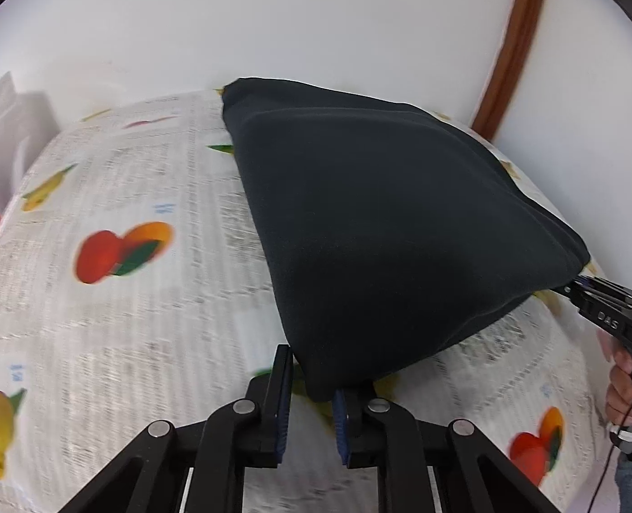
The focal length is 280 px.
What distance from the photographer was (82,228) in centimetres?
16.9

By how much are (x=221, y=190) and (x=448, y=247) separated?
0.591 ft

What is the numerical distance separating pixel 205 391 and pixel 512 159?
840 millimetres

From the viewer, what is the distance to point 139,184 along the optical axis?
0.696 feet

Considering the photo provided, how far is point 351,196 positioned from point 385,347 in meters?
0.074

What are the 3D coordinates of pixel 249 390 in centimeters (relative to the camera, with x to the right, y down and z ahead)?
(-2.3, 4.6, 8.6)

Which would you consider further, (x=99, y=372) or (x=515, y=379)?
(x=515, y=379)

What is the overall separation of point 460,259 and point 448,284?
17mm

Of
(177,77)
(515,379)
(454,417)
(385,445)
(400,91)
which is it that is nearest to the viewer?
(385,445)

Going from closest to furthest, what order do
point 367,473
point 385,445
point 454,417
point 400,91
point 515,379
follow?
point 385,445 < point 367,473 < point 454,417 < point 515,379 < point 400,91

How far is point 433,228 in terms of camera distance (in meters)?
0.126

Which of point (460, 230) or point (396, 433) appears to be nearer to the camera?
point (396, 433)

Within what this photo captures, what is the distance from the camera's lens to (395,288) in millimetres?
104

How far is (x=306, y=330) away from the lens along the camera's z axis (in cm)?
10.1

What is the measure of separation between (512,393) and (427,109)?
65.2 cm

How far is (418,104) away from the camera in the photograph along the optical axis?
1.852 feet

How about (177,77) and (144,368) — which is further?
(177,77)

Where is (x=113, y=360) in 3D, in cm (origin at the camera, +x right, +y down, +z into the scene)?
(-11.1, 5.5, 11.5)

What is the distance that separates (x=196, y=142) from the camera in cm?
26.9

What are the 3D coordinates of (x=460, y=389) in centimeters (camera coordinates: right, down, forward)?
(8.7, 7.7, 13.6)

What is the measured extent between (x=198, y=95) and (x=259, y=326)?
41.4 centimetres

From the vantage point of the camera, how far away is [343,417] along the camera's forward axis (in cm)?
7.3

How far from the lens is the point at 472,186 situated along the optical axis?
0.166 metres
